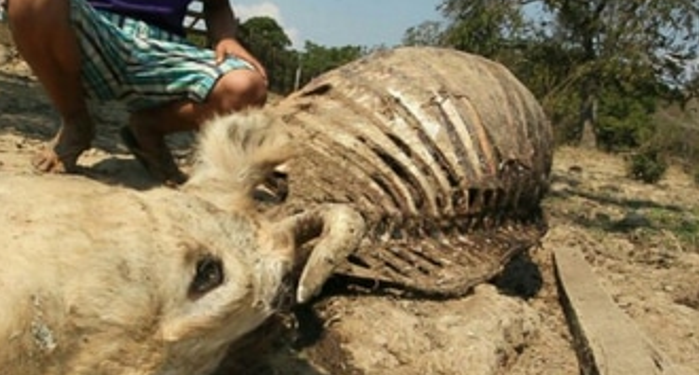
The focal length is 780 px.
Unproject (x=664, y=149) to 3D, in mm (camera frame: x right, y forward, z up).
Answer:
(8031, 21337, 931)

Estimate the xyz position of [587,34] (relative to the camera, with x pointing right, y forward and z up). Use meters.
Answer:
(6.31, 22.19, 4.04)

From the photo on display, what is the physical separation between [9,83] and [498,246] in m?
7.24

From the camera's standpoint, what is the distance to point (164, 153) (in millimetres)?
4187

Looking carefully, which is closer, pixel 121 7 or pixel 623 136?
pixel 121 7

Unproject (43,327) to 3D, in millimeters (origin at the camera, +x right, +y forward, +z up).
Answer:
(-638, 1550, -290)

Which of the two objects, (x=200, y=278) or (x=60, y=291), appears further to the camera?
(x=200, y=278)

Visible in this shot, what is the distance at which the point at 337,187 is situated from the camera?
10.8ft

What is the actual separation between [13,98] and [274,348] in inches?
221

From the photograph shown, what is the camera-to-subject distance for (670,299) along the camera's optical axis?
4.47 m

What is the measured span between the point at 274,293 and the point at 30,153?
123 inches

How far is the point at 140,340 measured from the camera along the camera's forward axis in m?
1.75

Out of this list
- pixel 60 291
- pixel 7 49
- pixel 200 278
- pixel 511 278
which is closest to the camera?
pixel 60 291

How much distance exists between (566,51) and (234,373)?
21641 mm

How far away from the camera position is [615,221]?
23.5 ft

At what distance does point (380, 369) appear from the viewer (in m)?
2.89

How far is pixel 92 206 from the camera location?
1.82 meters

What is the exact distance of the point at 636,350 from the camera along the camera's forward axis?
278 centimetres

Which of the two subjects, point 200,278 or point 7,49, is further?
point 7,49

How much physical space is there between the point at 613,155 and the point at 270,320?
17.5 metres

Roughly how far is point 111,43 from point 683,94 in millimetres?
20302

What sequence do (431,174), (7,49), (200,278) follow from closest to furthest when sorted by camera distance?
(200,278)
(431,174)
(7,49)

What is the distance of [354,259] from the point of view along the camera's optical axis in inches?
127
